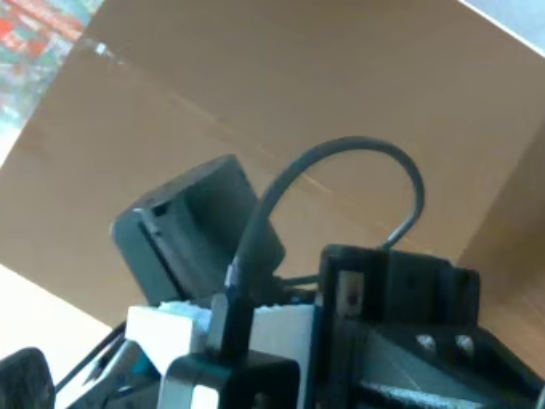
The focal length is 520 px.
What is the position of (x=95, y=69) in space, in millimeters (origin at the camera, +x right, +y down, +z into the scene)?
(-292, -224, 881)

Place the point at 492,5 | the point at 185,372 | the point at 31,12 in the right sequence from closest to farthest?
the point at 185,372 → the point at 492,5 → the point at 31,12

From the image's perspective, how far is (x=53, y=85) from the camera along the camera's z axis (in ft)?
2.890

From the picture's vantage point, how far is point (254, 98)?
2.920 ft

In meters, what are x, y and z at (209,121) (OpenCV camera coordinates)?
(-0.105, -0.142, 0.891)

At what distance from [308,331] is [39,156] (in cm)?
80.2

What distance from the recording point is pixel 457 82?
0.897 m

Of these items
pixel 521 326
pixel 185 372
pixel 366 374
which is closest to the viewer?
pixel 185 372

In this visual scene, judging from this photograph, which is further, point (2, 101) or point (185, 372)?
point (2, 101)

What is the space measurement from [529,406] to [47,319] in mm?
2427

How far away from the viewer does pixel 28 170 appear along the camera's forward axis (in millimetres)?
887

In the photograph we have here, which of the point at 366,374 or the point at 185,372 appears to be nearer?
the point at 185,372

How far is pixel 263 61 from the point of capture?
2.909 ft

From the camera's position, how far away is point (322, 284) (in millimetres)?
203

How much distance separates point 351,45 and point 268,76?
154 millimetres

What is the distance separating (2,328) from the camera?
2299 mm

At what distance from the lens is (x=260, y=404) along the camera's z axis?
15.6cm

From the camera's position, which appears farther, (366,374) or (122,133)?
(122,133)

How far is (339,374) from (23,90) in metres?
2.414

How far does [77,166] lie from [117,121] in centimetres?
10.0

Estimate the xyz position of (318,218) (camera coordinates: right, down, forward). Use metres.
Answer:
(0.081, 0.025, 0.906)

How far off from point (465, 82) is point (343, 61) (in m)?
0.221

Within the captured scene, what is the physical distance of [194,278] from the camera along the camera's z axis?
249 mm
